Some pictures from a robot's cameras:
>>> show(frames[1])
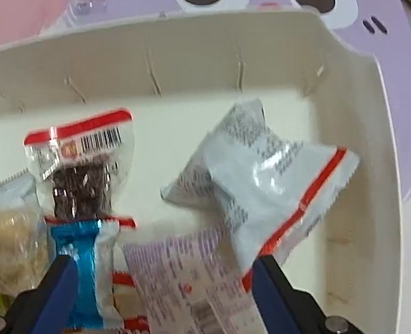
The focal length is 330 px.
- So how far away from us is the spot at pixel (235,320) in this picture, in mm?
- 162 mm
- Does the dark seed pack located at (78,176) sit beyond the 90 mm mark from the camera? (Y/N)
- Y
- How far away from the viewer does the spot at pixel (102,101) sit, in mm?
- 234 mm
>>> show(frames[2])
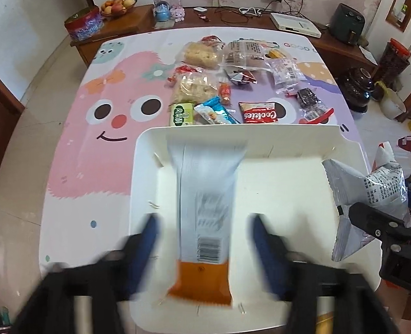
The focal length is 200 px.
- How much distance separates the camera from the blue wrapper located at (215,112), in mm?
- 329 mm
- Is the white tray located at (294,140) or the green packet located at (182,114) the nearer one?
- the white tray
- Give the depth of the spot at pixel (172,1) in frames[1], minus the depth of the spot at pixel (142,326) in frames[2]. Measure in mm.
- 102 mm
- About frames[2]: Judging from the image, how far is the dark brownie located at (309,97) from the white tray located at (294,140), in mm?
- 162 mm
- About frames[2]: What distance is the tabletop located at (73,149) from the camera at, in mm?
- 343 mm
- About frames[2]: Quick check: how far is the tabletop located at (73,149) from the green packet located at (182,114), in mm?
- 235 mm
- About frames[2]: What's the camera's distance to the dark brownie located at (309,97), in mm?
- 361 mm
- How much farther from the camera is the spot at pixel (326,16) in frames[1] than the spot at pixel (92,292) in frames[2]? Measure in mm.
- 197 mm
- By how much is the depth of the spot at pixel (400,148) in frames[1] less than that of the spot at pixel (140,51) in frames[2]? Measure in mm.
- 231 mm
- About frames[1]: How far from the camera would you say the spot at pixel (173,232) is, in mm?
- 219 mm
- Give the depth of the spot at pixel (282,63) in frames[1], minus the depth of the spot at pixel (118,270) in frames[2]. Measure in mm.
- 132 mm
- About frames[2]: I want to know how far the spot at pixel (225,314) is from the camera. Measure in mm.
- 205 mm
